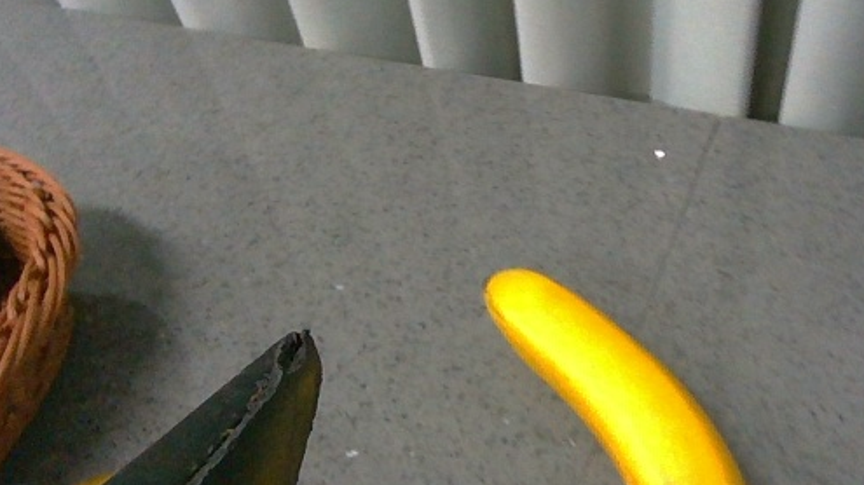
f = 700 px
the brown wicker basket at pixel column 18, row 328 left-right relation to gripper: left
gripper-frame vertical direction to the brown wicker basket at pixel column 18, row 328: down
